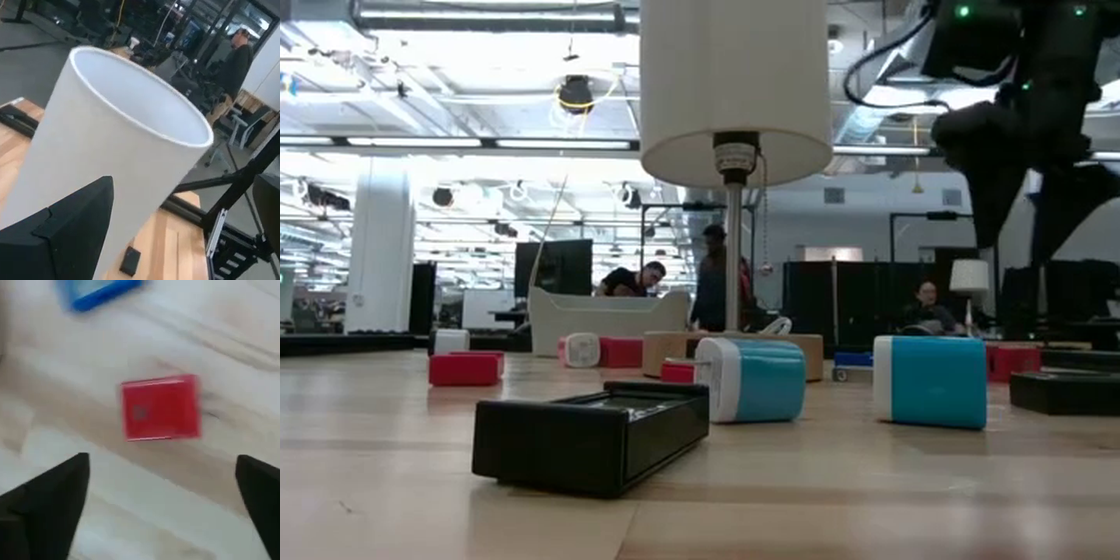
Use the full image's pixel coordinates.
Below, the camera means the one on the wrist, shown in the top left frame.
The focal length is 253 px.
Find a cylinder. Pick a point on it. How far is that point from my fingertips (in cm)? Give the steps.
Where the fingertips would meet: at (187, 186), depth ≈ 11.0 cm
Cylinder: at (116, 148), depth ≈ 18.8 cm
Ahead = object depth − fingertip depth = 18.8 − 11.0 = 7.8 cm
Right of the fingertips ≈ -4.5 cm
Down from the fingertips ≈ -1.5 cm
Distance = √(ahead² + right² + down²) = √(7.8² + (-4.5)² + (-1.5)²) = 9.1 cm
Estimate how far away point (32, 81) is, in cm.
291.4
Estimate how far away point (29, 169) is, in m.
0.241
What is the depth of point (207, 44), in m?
3.221
